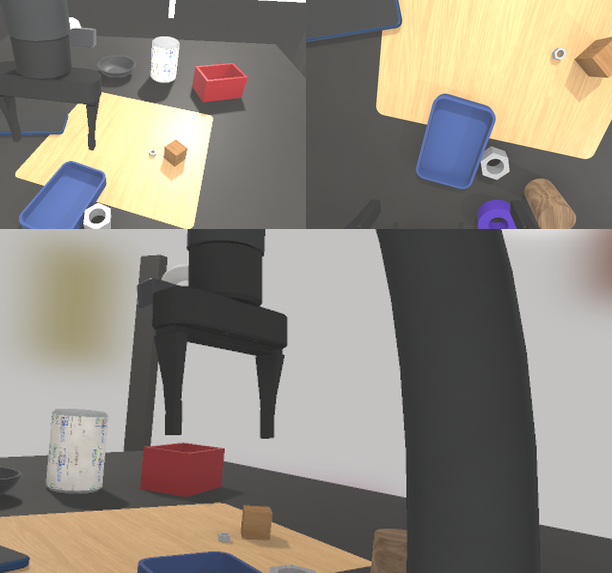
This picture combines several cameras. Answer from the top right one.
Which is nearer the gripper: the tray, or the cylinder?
tray
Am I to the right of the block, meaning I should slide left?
Nope
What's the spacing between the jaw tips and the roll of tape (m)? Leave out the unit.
0.172
